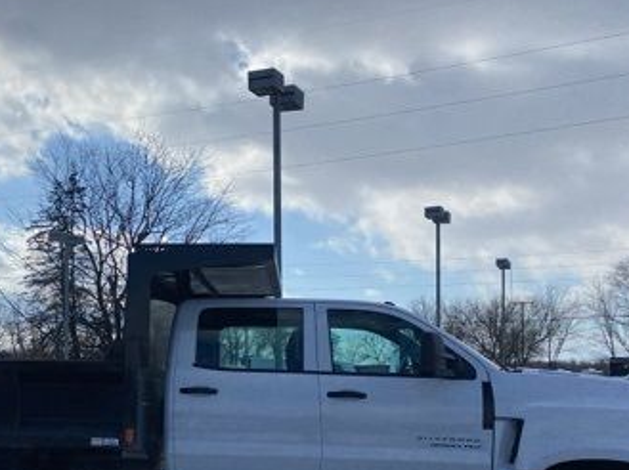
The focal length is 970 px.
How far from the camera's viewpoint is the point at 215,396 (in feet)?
22.7

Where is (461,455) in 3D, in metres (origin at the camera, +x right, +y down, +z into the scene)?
(1.03, 1.56, 6.87)

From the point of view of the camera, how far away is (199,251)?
23.1ft

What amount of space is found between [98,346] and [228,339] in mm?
22777

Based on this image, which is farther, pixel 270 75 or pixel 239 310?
pixel 270 75

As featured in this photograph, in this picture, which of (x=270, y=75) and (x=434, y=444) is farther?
(x=270, y=75)

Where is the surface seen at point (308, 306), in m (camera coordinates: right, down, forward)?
(-0.05, 0.54, 7.28)

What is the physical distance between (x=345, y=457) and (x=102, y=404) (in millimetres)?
1777

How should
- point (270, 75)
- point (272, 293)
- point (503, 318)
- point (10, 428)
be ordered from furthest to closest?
point (503, 318) > point (270, 75) > point (272, 293) > point (10, 428)

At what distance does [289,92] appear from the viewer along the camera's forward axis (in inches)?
750

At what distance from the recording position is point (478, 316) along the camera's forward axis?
6599 cm

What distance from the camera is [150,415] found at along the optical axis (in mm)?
6976

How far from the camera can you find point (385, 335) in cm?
721

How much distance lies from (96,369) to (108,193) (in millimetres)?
24609

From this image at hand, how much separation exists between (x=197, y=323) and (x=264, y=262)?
26.9 inches

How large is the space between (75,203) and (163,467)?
81.3 feet

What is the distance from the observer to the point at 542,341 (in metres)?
75.2

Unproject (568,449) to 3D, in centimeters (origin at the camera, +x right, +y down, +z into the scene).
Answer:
(175, 150, 683)

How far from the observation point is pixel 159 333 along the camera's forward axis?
7.51m

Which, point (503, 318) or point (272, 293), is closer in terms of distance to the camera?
point (272, 293)

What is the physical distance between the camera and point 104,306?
2925cm

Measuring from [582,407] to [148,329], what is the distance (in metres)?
3.11

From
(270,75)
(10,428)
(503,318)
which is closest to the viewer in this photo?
(10,428)
